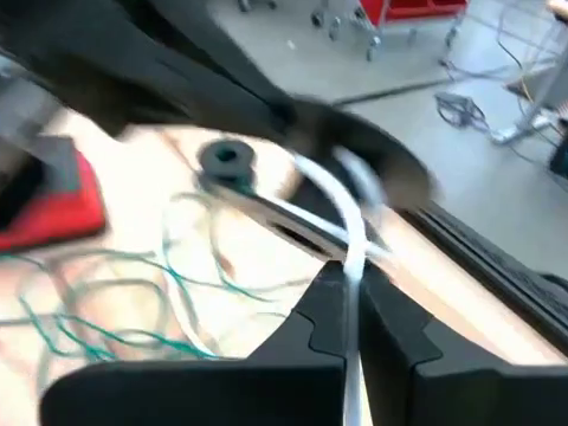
Operator: Which one is more distant from the lens: pixel (x=427, y=120) or pixel (x=268, y=38)? Tell me briefly.
Robot: My answer is pixel (x=268, y=38).
Operator: From this vantage point, how far off is pixel (x=90, y=189), in m? Tell me briefly.
Robot: I'd estimate 0.38 meters.
Operator: Compute the depth of pixel (x=411, y=49) in camera coordinates. I need it in m. Tell me briefly.
Robot: About 3.24 meters from the camera.
